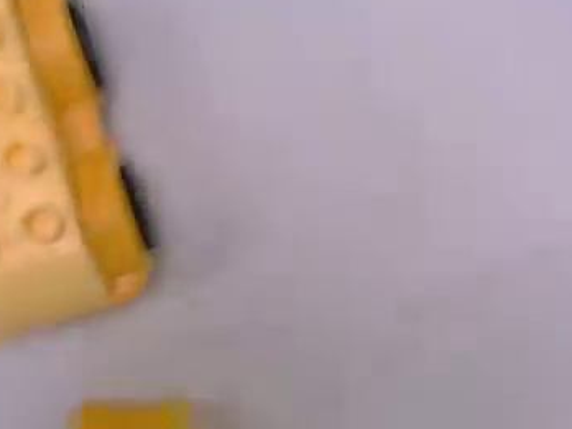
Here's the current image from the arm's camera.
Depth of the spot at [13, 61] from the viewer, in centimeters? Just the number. 15.4
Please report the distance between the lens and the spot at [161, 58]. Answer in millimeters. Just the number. 198
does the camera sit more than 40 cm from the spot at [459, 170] no
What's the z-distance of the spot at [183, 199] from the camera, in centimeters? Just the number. 19.6
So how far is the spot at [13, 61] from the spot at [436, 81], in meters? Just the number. 0.125
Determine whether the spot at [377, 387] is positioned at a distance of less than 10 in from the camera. yes
